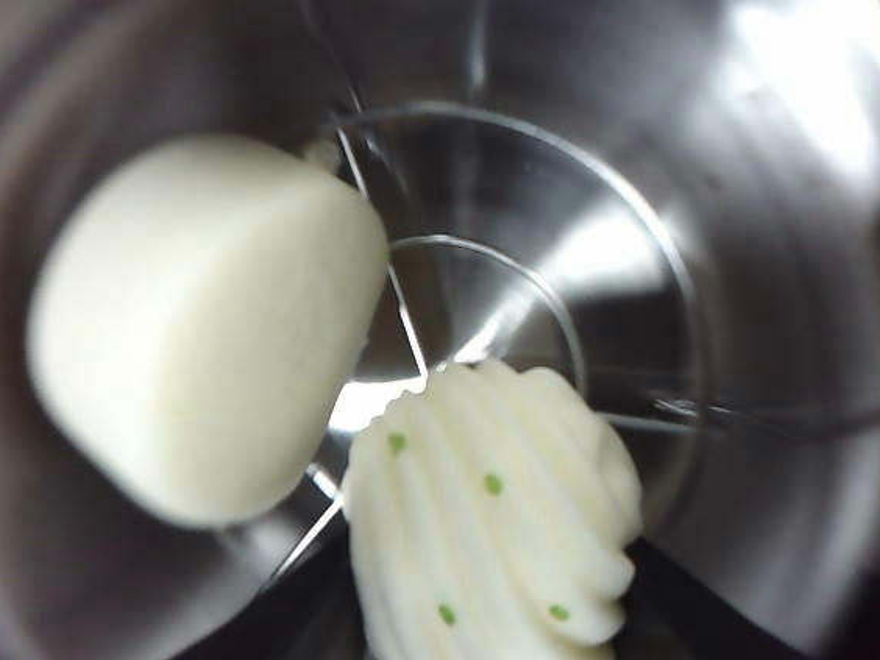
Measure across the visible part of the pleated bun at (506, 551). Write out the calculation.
Real size: about 4.1 cm
Edge pixels: (351, 551), (624, 551)
Size in the image = 624 - 351 = 273 px
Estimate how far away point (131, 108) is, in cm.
10.6
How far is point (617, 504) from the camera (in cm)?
10.2
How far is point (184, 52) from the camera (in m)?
0.106
